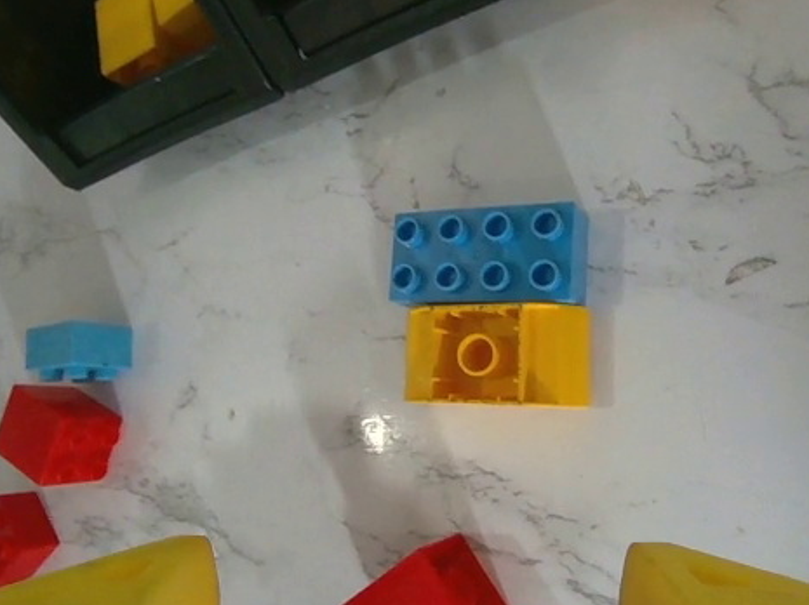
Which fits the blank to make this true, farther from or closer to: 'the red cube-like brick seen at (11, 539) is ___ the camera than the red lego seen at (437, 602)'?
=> Farther from
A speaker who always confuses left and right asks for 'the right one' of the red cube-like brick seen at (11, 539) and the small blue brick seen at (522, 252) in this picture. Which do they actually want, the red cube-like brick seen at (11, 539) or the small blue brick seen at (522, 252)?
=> The red cube-like brick
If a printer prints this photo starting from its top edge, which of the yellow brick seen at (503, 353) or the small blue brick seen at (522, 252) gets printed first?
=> The small blue brick
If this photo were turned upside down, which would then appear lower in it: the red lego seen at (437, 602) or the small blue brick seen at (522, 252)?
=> The small blue brick
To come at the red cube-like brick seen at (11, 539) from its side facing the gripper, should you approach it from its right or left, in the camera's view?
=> Right
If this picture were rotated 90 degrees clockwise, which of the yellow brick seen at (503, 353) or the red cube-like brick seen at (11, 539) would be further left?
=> The red cube-like brick
